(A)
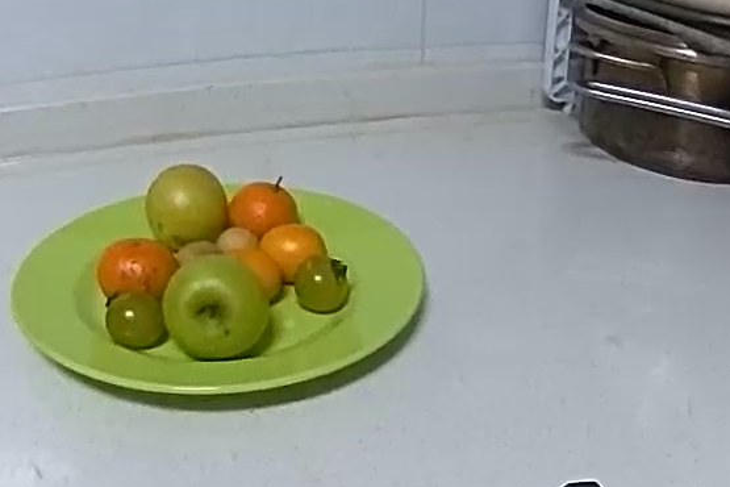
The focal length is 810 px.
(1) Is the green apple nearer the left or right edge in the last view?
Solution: Left
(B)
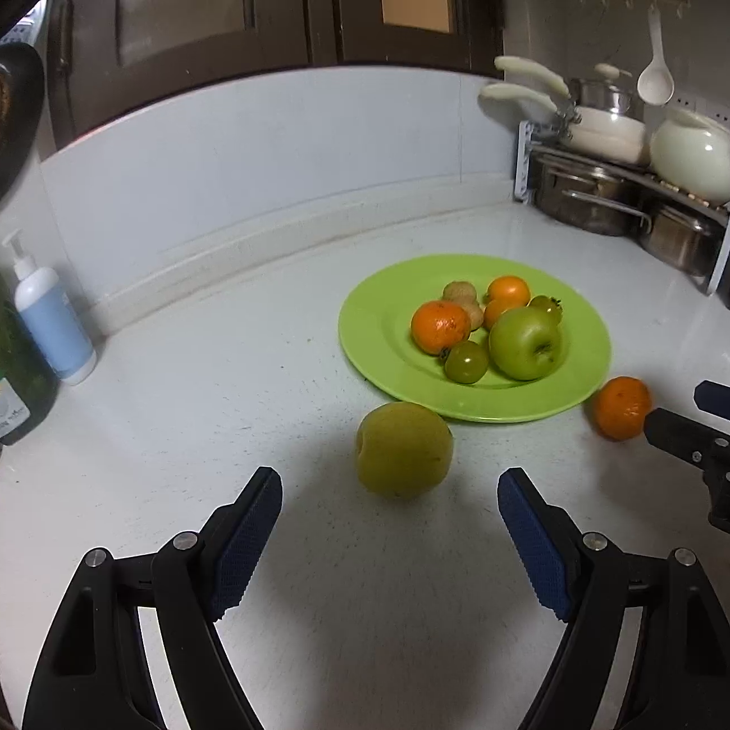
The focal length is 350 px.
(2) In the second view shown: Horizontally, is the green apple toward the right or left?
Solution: Right
